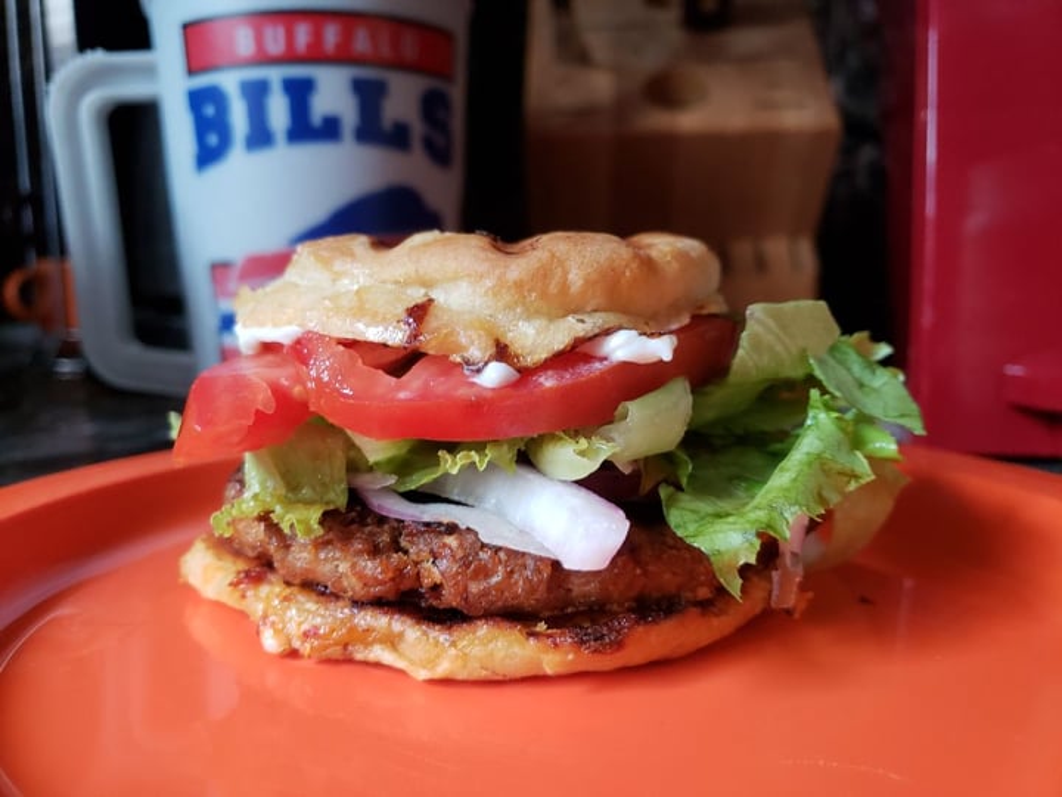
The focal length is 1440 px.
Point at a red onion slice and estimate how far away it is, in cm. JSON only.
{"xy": [456, 515], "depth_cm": 26.2}
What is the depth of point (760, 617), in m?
0.278
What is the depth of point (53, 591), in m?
0.291
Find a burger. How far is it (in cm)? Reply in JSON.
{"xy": [528, 456], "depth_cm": 26.5}
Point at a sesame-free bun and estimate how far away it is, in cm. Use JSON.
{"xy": [459, 638], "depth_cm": 25.3}
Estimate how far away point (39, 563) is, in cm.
29.9
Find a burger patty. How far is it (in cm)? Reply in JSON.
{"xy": [472, 568], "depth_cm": 25.4}
